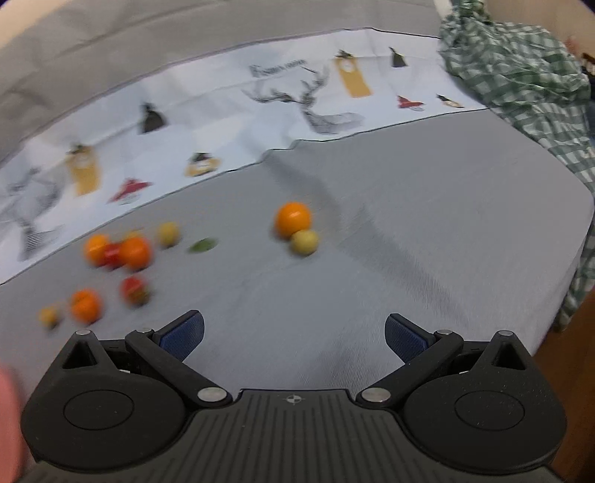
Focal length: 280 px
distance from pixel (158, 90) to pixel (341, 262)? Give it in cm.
48.8

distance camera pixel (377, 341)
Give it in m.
0.209

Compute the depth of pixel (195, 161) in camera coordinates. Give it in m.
0.440

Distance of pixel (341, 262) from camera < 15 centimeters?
No

